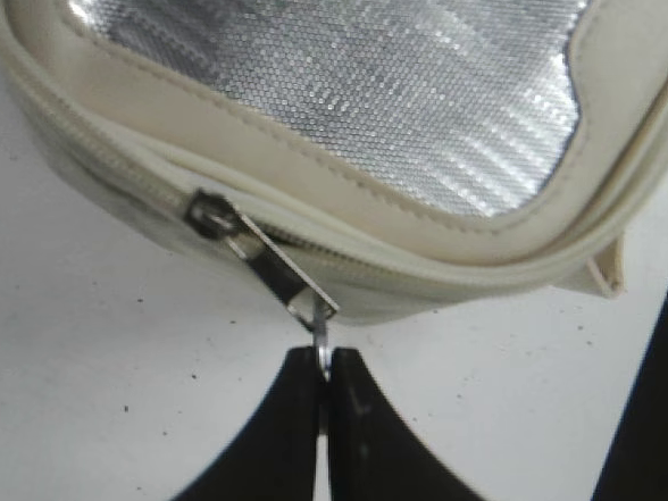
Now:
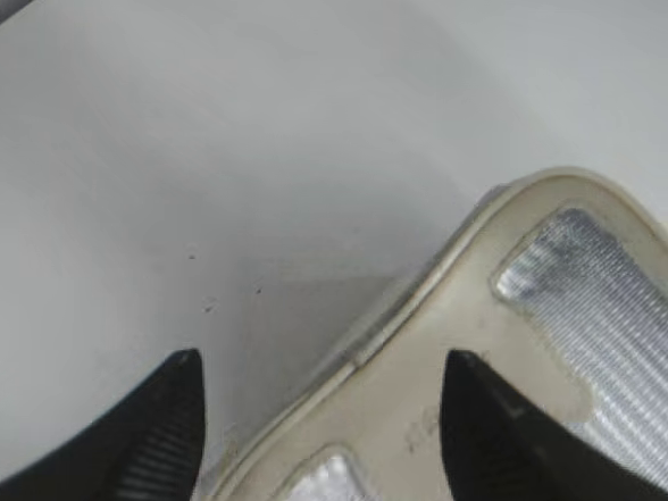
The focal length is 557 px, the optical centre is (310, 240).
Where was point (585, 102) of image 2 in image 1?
out of view
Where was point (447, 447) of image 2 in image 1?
on the gripper
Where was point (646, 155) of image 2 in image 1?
out of view
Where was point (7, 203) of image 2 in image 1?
out of view
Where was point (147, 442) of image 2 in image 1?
on the gripper
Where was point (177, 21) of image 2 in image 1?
out of view
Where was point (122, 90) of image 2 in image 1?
out of view
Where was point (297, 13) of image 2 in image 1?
out of view
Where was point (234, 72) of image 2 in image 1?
out of view
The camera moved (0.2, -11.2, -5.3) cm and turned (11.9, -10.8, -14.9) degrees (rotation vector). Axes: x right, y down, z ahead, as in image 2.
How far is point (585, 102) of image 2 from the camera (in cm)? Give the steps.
Same point in image 1: out of view, so can't triangulate
Depth ≈ 37.0 cm
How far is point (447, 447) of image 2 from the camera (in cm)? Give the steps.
Same point in image 1: it moves with the camera, so can't triangulate
Depth ≈ 11.6 cm
